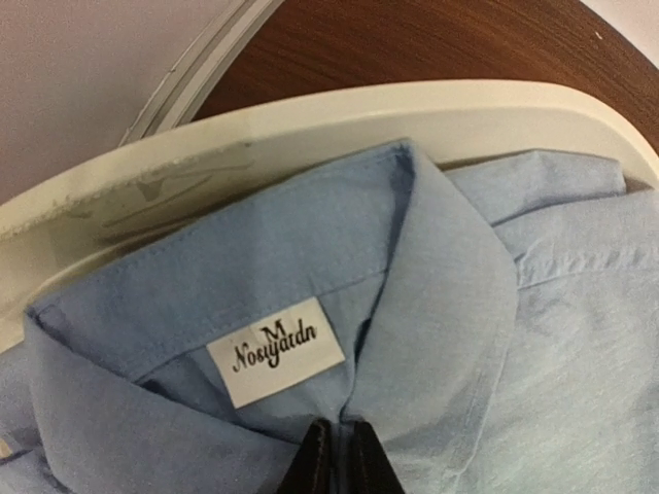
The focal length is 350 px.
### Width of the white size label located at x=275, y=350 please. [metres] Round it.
~0.02 m

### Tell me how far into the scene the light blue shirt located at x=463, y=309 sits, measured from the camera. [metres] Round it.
~0.09 m

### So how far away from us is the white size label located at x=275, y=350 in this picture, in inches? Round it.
~3 in

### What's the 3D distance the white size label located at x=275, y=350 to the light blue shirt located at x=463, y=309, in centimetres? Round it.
~5 cm

